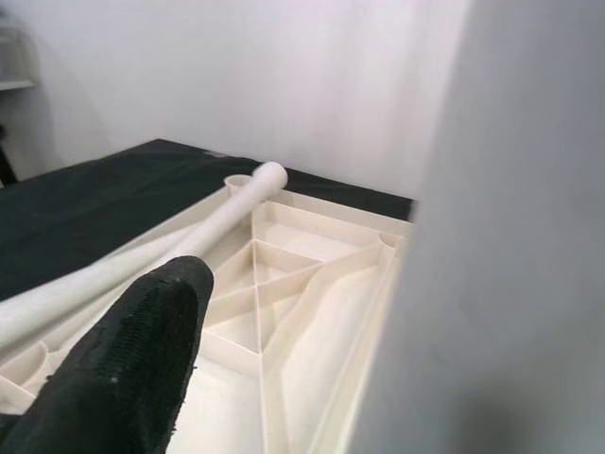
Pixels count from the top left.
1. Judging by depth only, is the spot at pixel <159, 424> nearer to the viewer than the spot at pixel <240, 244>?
yes
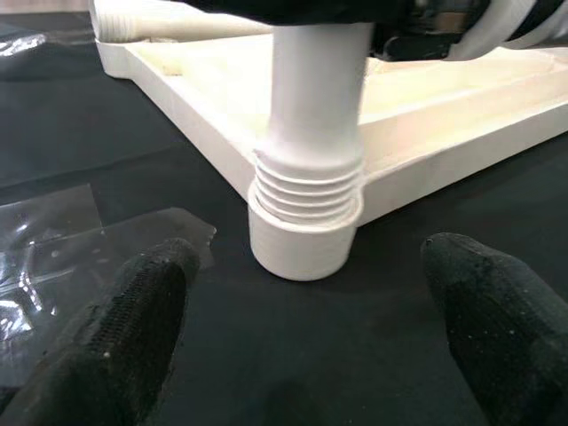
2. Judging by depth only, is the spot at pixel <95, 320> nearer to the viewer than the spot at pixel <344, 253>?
yes
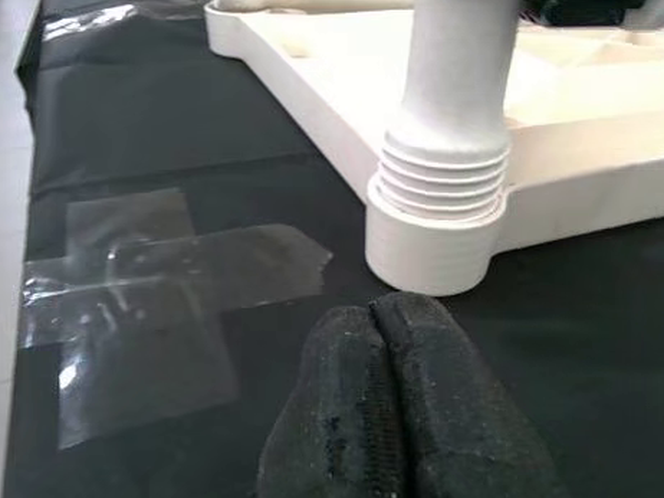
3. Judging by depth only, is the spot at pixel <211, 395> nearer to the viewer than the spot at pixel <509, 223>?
yes
